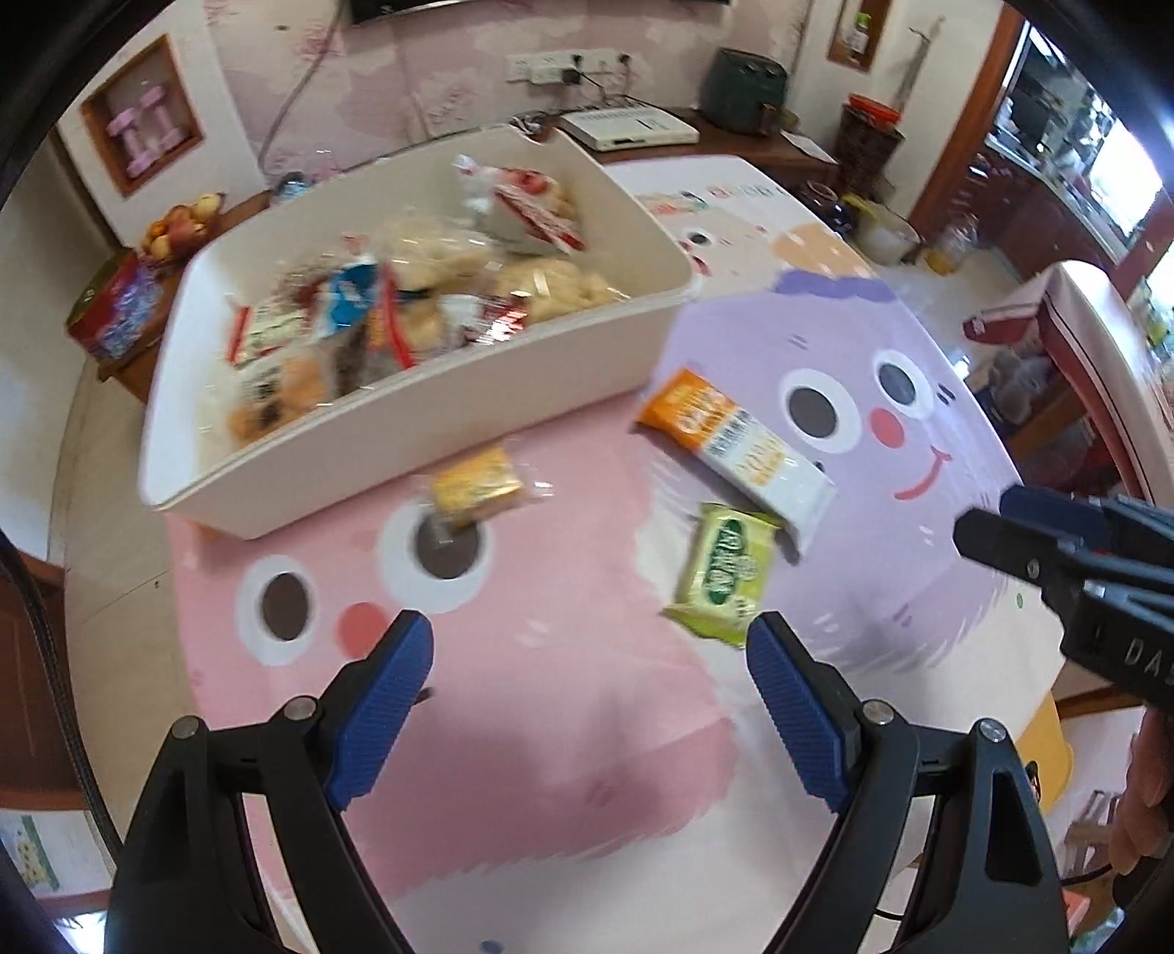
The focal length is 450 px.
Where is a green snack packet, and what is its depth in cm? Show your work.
Pixel: (723, 581)
Edges: (701, 636), (746, 513)
Apparent size = sqrt((746 - 701)**2 + (636 - 513)**2) = 131 px
Physical size ~ 6.8 cm
Distance = focal length * physical size / apparent size = 450 * 6.8 / 131 = 23.4 cm
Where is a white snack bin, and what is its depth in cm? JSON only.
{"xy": [475, 395], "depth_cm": 20.5}
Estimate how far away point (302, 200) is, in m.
0.24
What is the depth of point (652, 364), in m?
0.25
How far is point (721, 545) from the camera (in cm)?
22.1
